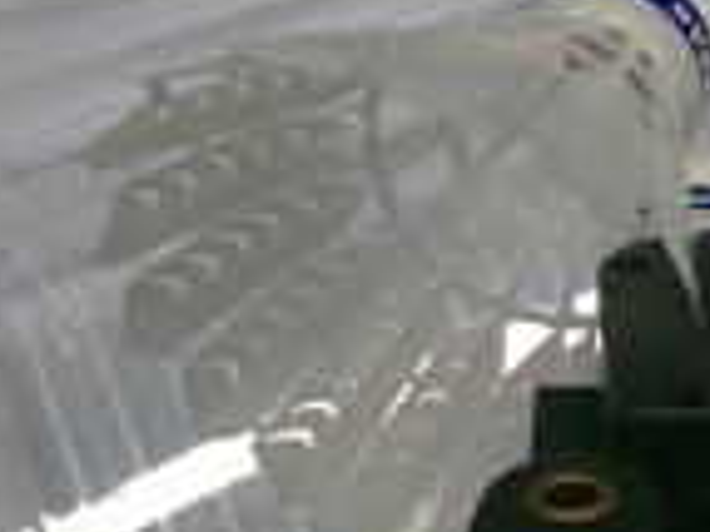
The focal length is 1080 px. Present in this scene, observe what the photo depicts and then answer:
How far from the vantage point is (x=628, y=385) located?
8.5cm

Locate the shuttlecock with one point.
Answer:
[409, 196]

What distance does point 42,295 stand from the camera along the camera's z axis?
0.220 m

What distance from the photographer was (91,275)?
0.724 feet

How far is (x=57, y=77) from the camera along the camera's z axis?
24.4 cm

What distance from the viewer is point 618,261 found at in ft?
0.368

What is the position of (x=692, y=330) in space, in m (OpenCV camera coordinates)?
(0.030, 0.006, 0.094)

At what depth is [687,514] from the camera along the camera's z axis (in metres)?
0.080

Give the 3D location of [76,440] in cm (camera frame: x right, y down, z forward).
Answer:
(-4.8, 3.1, 20.5)

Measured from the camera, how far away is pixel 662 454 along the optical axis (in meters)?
0.080

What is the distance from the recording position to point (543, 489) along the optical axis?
3.03 inches
